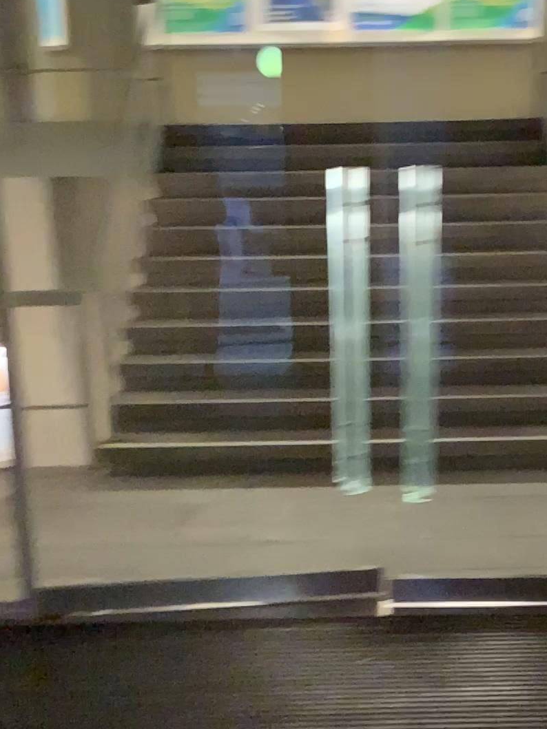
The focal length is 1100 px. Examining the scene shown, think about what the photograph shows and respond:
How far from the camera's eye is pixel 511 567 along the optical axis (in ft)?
13.6

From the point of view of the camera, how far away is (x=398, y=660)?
11.5 ft

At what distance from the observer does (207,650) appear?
365 centimetres

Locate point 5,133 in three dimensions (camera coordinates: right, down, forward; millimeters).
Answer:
(-857, -737, 3658)

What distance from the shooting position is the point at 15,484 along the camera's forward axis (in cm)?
410

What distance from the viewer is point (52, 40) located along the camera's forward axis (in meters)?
3.66

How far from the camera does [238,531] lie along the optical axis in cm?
468

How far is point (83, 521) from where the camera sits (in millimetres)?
4893

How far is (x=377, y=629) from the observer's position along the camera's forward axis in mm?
3754

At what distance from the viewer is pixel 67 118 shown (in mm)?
3737

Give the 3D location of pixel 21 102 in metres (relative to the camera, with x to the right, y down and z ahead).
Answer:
(-0.80, -0.83, 3.65)
